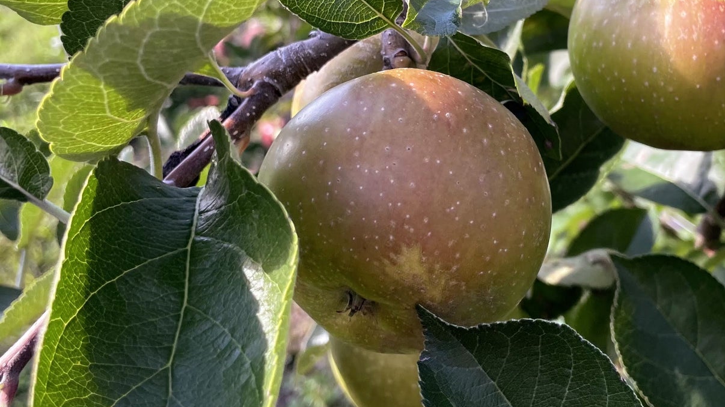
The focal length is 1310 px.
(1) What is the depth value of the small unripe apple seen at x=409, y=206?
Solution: About 31.9 centimetres
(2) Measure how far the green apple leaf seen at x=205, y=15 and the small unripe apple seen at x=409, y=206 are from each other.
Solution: About 7.1 centimetres
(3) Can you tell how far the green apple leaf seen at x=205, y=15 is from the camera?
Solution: About 28.5 centimetres
